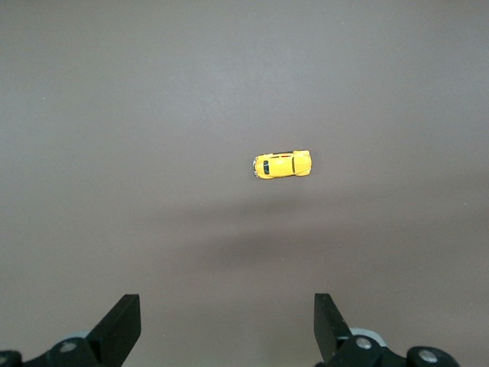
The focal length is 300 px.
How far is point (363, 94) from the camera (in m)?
0.552
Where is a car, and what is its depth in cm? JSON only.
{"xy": [283, 164], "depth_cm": 54.6}
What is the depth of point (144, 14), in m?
0.529
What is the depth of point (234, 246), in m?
0.603
